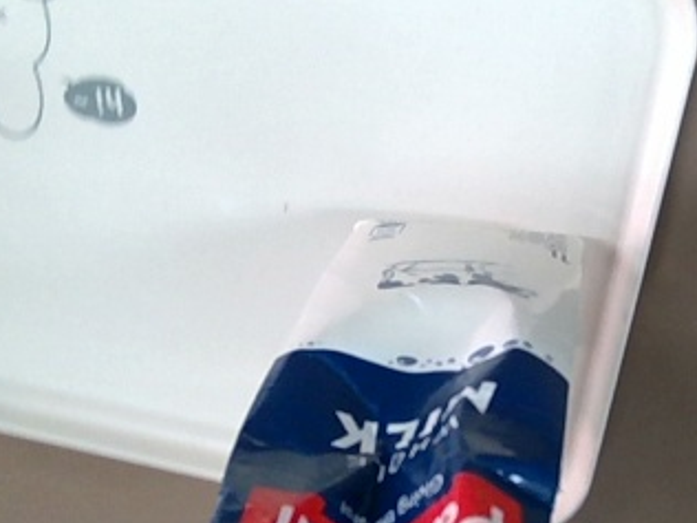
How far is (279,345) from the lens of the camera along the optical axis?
33.5 cm

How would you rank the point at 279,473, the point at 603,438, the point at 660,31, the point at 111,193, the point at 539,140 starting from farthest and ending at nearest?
1. the point at 111,193
2. the point at 603,438
3. the point at 539,140
4. the point at 660,31
5. the point at 279,473

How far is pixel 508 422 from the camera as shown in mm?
132

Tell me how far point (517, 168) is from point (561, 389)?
0.513 ft

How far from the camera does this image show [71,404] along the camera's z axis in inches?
14.56

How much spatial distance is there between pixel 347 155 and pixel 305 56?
3.6cm

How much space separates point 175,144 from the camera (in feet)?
1.063

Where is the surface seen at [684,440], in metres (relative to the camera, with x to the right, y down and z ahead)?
(0.126, 0.067, 0.304)

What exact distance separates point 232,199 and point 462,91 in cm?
9.3

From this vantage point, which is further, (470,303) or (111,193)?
(111,193)

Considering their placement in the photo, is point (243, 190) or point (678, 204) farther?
point (243, 190)

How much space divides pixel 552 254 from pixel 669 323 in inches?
3.08

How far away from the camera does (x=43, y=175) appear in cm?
34.2

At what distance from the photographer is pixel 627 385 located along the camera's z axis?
11.99 inches

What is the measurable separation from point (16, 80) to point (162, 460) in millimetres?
156

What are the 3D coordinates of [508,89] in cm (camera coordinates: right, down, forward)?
(5.3, -5.7, 28.6)

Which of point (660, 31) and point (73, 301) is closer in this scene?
point (660, 31)

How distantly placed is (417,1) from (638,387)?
15.6 centimetres

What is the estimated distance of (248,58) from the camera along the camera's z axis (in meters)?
0.308

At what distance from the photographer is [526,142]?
289 mm

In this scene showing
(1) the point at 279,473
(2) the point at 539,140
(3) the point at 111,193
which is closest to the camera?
(1) the point at 279,473

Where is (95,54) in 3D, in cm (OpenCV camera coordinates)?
(-8.9, -7.3, 32.3)

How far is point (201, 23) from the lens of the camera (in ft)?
1.014
